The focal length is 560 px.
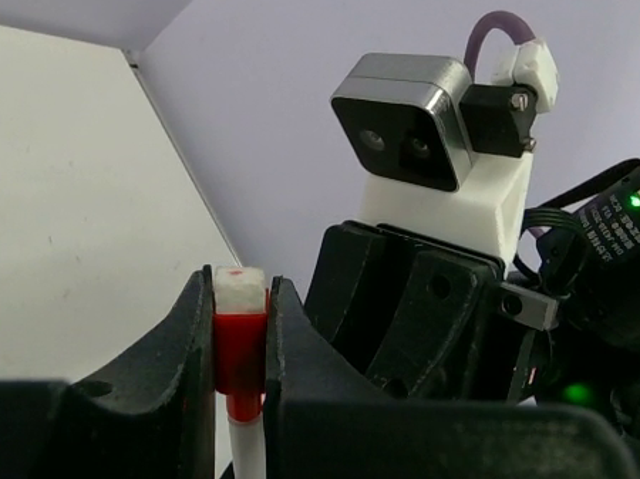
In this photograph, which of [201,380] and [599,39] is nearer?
[201,380]

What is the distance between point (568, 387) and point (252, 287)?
0.672 ft

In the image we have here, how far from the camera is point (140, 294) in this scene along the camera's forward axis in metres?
0.636

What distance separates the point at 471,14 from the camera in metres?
0.705

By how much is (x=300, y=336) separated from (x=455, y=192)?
106 millimetres

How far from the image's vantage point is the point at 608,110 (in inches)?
26.14

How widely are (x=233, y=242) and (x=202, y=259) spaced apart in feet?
0.435

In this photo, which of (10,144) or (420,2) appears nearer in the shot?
(10,144)

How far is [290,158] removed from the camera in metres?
0.831

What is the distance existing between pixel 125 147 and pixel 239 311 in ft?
2.269

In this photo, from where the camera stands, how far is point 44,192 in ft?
1.937

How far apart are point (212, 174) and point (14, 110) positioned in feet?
1.102

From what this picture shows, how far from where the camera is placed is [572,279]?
228mm

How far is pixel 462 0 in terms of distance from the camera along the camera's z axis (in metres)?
0.706

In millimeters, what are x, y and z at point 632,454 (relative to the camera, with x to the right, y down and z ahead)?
(135, 93, 254)

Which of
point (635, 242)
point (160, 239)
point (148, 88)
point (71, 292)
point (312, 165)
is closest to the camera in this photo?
point (635, 242)

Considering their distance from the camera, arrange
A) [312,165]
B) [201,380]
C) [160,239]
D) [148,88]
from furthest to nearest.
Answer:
1. [148,88]
2. [312,165]
3. [160,239]
4. [201,380]

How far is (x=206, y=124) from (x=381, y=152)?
2.406ft

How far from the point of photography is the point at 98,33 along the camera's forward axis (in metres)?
0.799

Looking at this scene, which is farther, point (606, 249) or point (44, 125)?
point (44, 125)

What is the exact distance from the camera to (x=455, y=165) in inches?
7.14

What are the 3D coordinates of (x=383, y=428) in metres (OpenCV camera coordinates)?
(0.004, 0.011, 0.033)

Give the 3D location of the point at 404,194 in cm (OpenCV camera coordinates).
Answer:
(3.0, -1.6, 20.0)
